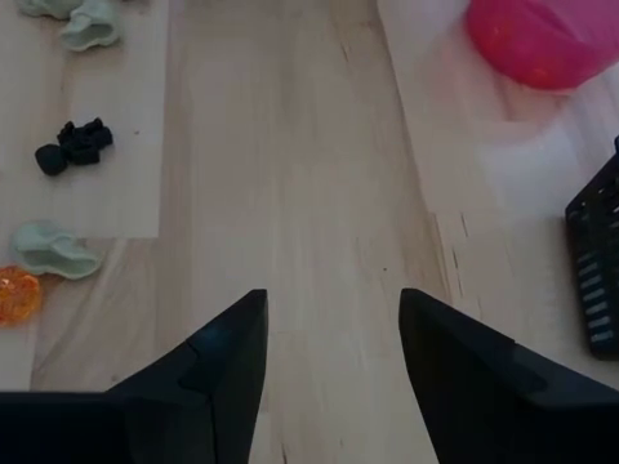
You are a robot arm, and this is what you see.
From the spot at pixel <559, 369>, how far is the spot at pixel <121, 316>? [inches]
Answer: 6.3 inches
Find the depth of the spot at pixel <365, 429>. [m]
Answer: 0.178 metres
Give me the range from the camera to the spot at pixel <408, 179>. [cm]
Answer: 23.6 centimetres
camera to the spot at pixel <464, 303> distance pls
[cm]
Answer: 21.3 centimetres
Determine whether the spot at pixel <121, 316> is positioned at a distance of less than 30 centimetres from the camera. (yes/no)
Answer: yes
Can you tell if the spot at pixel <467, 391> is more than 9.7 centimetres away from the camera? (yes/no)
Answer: no
